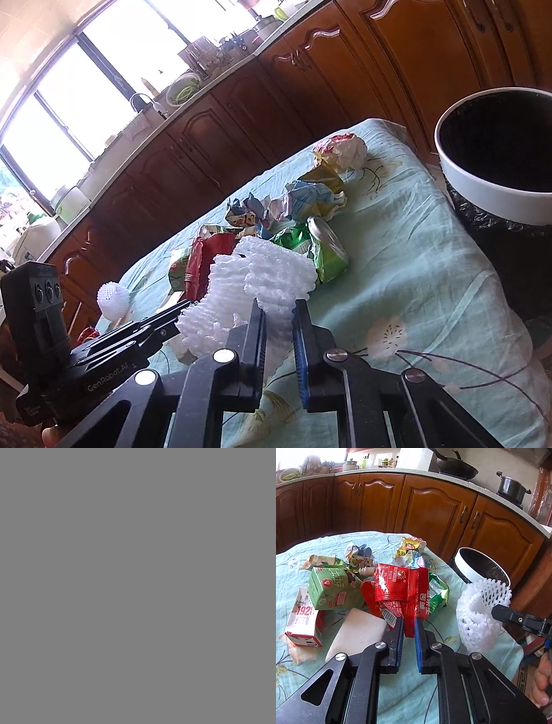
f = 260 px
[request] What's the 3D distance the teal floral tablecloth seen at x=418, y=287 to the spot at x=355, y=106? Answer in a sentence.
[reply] They're about 104.2 cm apart.
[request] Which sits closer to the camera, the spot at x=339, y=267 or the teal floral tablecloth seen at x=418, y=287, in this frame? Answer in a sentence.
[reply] The teal floral tablecloth seen at x=418, y=287 is nearer.
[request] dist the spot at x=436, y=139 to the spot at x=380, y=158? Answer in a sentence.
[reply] It comes to 9.6 cm.
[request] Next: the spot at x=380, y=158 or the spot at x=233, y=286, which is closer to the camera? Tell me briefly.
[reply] Looks like the spot at x=233, y=286.
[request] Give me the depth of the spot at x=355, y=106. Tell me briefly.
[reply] Approximately 100.2 cm.
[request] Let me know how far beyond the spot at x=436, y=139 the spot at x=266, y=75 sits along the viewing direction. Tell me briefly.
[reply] Around 121.1 cm, I think.
